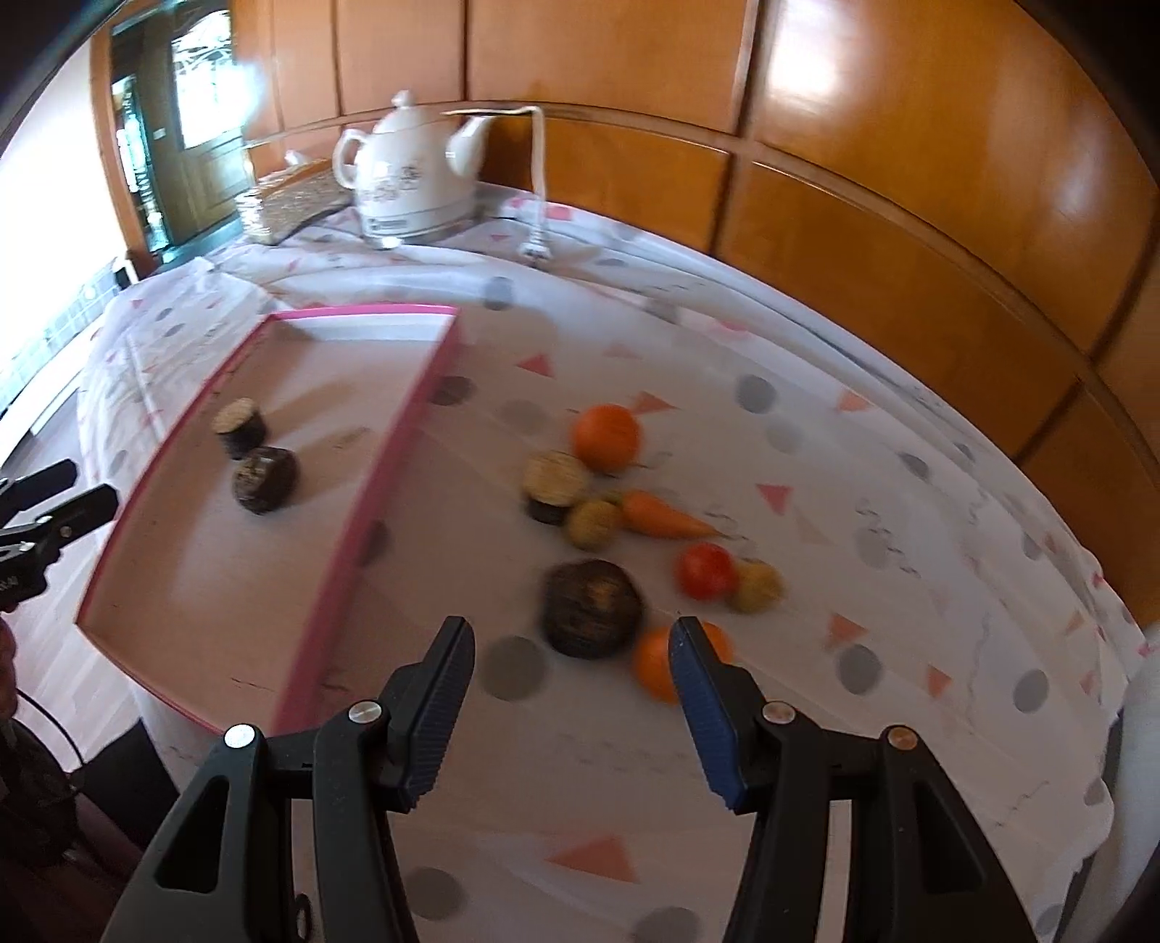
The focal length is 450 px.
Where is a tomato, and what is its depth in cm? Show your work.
Pixel: (707, 574)
Edge pixels: (677, 580), (733, 562)
Size in the image = √((733 - 677)² + (580 - 562)²) = 59 px
True size ≈ 2.9 cm
Distance = focal length · true size / size in the image = 450 · 2.9 / 59 = 22.1 cm
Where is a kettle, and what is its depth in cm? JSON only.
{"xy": [412, 175], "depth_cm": 36.5}
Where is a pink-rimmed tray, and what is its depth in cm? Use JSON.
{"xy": [215, 603], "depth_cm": 18.5}
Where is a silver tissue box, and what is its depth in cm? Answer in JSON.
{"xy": [288, 198], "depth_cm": 45.7}
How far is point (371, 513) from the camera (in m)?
0.214
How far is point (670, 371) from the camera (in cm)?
31.5
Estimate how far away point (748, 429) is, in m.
0.292
